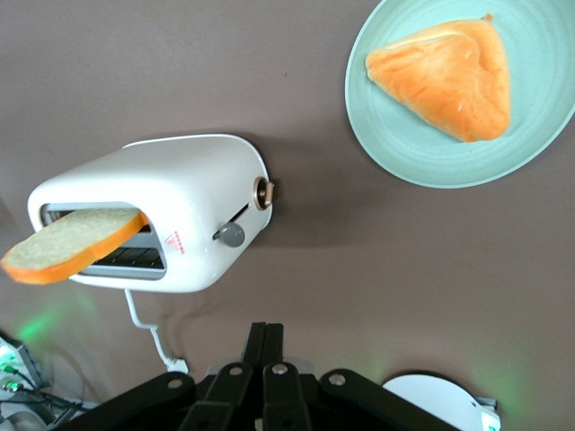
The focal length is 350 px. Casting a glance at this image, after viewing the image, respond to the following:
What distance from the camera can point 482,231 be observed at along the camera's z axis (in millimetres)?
387

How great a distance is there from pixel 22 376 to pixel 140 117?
0.955 m

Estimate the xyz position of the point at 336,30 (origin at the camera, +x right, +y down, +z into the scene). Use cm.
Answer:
(4.5, -18.5, 34.2)

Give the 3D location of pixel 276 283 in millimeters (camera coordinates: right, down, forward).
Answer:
(-22, 99, 515)

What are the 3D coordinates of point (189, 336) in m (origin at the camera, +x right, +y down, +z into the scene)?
(-0.188, 0.221, 0.635)

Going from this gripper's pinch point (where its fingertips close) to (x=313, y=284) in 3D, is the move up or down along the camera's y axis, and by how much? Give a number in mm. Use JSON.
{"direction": "down", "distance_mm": 44}

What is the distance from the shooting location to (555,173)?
33.8 cm

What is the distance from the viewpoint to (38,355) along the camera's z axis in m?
0.865

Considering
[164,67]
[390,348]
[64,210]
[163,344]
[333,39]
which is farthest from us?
[163,344]

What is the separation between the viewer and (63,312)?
2.408ft

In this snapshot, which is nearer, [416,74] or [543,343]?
[416,74]

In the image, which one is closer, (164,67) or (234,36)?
(234,36)

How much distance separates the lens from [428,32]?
0.990ft

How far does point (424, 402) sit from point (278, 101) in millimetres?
441

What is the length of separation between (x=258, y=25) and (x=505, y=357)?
1.666 feet

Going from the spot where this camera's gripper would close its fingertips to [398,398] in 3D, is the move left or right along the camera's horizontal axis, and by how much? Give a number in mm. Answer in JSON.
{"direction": "right", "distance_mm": 39}

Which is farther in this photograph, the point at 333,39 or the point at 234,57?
the point at 234,57

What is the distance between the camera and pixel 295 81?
37.6 cm

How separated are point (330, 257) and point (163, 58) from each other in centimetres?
32.3

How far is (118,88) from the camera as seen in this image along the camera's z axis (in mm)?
448

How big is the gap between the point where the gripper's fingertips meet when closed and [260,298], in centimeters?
39.2

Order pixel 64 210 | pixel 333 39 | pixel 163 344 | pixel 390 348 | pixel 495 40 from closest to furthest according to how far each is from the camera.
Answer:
pixel 495 40
pixel 333 39
pixel 64 210
pixel 390 348
pixel 163 344

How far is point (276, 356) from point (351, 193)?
0.315 metres

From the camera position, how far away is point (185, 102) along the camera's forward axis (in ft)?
1.404

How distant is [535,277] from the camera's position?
1.283ft

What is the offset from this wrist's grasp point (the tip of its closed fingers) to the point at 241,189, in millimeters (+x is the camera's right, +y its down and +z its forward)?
(-43, -82, 212)

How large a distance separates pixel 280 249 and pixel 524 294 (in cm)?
30.4
